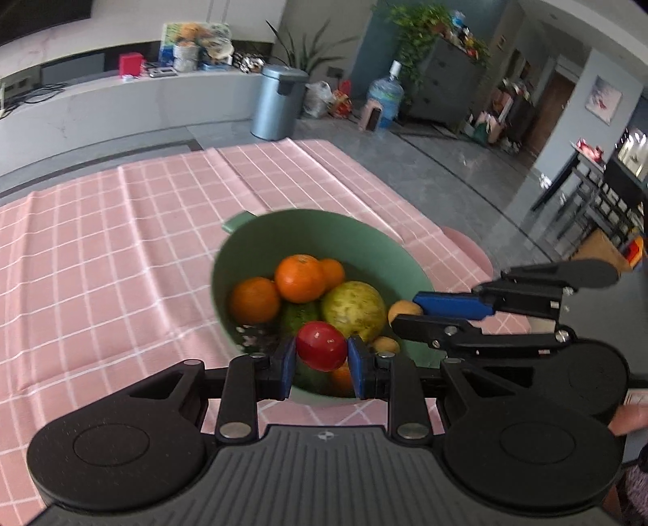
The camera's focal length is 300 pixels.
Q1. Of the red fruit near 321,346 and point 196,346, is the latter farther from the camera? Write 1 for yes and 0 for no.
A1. 1

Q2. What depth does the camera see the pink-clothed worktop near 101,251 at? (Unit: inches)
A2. It's roughly 11.2 inches from the lens.

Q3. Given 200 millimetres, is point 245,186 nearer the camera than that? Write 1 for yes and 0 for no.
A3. 0

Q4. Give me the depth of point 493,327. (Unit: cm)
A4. Approximately 37.6 centimetres.

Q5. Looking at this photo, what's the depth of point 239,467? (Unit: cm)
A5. I'd say 4.8 centimetres.

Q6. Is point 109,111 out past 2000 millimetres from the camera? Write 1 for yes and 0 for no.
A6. 0

